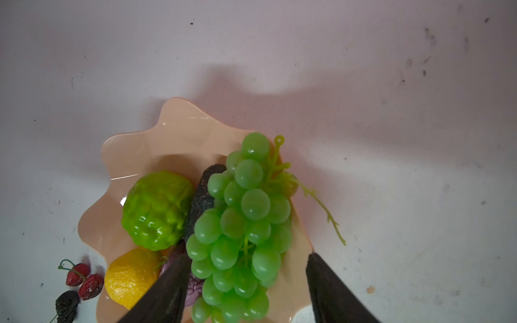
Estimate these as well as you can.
Within the frame, could more equal-width items be lined up side by side to the right of the bumpy lime-green ball than to its left?
Yes
Drag the bumpy lime-green ball horizontally toward the nearest side edge of the frame. Which of its sides is at the back, left or right?
Right
Would the horizontal pixel coordinate of the centre be smaller than that of the yellow fruit near (131, 273)?
No
